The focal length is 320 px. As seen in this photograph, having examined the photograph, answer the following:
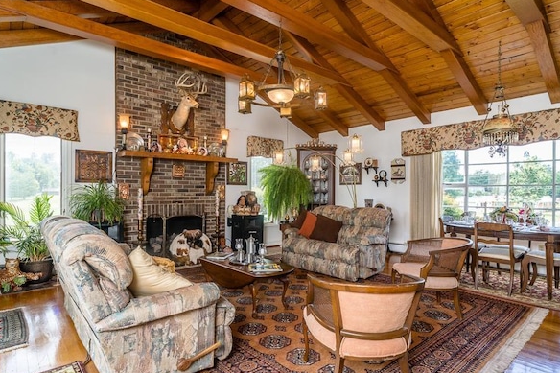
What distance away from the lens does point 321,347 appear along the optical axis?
2.53 metres

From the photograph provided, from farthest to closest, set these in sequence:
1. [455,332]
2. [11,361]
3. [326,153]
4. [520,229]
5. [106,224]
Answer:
[326,153]
[106,224]
[520,229]
[455,332]
[11,361]

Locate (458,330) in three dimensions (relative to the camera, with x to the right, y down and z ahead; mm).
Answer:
(1614, 1298, 2861)

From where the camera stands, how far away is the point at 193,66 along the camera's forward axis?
207 inches

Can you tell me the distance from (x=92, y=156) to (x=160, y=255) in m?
1.91

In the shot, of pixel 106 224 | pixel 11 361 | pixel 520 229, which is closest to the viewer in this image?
pixel 11 361

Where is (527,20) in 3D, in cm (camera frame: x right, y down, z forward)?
(278, -186, 359)

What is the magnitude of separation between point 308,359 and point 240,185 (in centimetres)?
462

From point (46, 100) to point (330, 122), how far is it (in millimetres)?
5078

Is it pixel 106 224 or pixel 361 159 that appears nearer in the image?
pixel 106 224

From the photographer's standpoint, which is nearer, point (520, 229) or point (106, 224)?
point (520, 229)

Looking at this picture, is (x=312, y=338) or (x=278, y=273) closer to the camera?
(x=312, y=338)

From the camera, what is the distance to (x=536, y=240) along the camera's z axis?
3819 millimetres

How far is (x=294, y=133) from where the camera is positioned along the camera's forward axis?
767 cm

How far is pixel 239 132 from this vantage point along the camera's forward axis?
263 inches

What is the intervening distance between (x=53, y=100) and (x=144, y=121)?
1.27 meters

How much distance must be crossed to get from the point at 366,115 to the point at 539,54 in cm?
282

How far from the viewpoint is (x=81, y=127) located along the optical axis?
4.91 meters

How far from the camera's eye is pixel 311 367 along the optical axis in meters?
2.27

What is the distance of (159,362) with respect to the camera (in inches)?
79.2

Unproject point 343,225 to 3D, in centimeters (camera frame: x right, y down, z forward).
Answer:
(99, 61, 495)

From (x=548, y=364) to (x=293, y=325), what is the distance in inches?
76.8

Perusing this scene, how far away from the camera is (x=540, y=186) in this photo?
16.1ft
